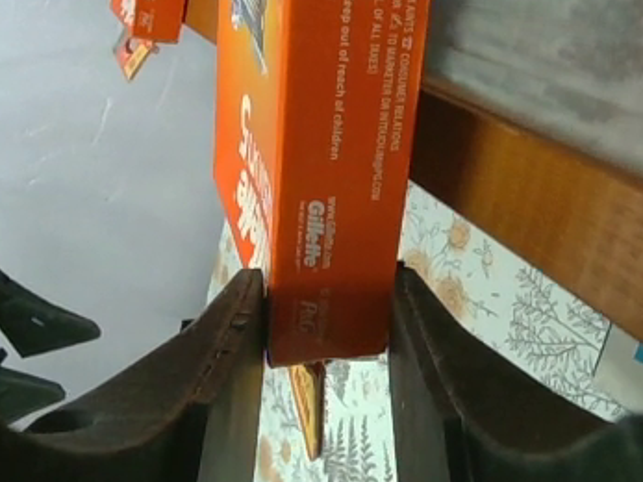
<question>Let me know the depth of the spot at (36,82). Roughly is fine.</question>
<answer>about 28 in</answer>
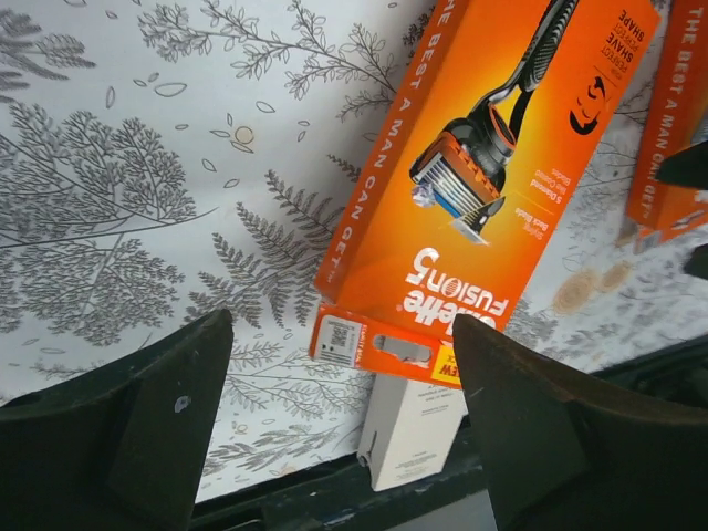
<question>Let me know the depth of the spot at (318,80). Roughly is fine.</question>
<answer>about 7 in</answer>
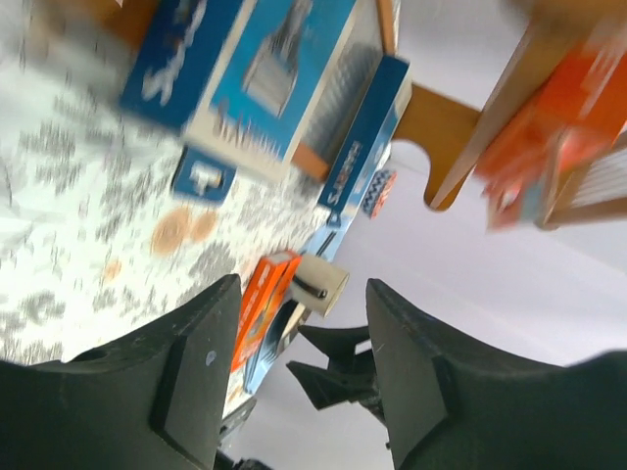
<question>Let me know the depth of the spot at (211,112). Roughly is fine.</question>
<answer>about 6 in</answer>
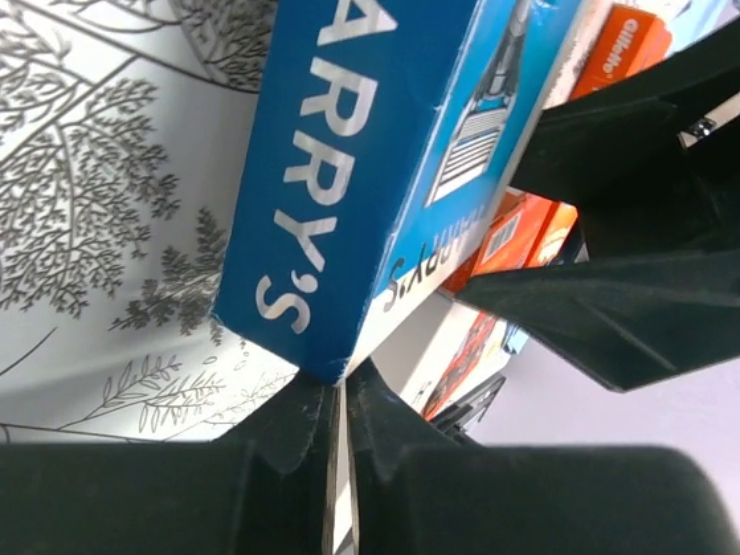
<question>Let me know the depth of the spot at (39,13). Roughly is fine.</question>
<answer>about 3 in</answer>
